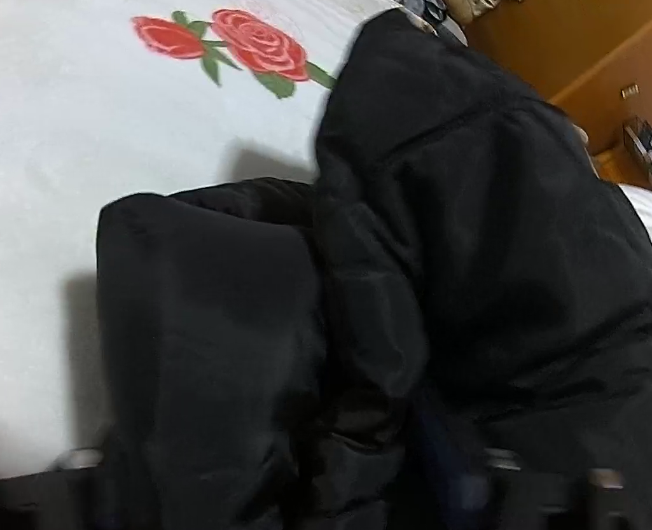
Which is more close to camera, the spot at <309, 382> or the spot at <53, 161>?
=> The spot at <309, 382>
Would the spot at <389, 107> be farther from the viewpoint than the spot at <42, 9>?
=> No
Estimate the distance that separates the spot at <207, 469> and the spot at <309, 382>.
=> 1.2 inches
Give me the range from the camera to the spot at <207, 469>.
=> 2.7 inches
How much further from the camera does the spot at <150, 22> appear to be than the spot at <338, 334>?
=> 3.7 inches
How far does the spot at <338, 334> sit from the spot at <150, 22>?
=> 8.5 inches
